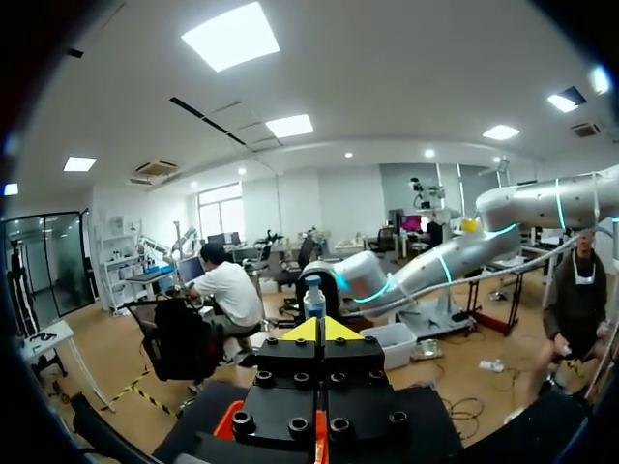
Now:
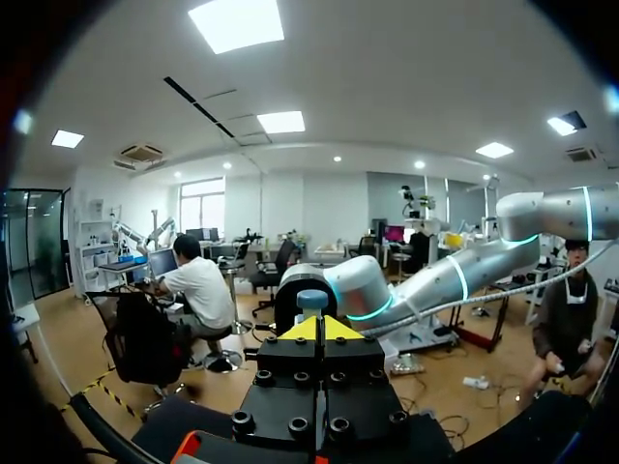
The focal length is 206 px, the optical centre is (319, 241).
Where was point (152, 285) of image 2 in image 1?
[182, 292]
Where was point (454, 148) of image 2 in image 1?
[460, 134]
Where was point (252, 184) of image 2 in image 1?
[269, 186]
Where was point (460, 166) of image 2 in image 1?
[470, 151]
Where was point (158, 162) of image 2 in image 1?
[173, 175]
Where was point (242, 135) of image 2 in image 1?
[253, 142]
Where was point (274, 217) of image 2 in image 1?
[293, 216]
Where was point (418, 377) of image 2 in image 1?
[436, 362]
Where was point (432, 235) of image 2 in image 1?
[444, 223]
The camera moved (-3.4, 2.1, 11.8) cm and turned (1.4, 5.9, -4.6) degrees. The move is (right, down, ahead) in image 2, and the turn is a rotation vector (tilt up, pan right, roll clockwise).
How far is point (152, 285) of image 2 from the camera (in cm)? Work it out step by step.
Same point in image 1: (182, 292)
Lens distortion: too large to triangulate
Depth ≈ 125.7 cm
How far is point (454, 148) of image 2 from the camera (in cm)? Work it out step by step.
Same point in image 1: (460, 134)
Lens distortion: too large to triangulate
Depth ≈ 289.6 cm
